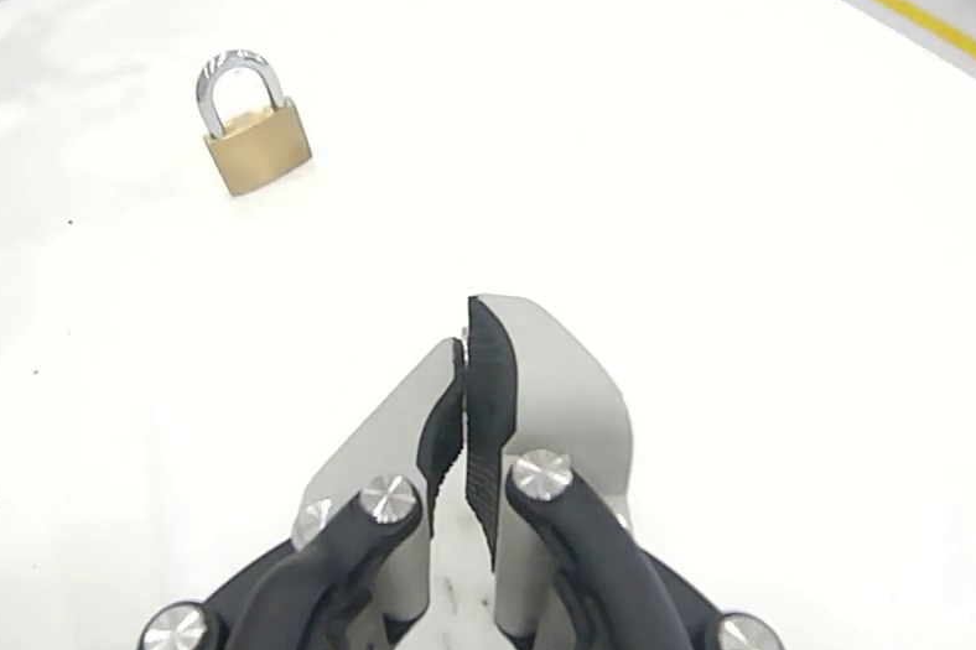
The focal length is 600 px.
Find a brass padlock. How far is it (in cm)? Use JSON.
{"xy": [259, 145], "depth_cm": 27.5}
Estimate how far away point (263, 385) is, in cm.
22.5
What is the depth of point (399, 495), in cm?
8.5
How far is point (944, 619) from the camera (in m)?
0.164
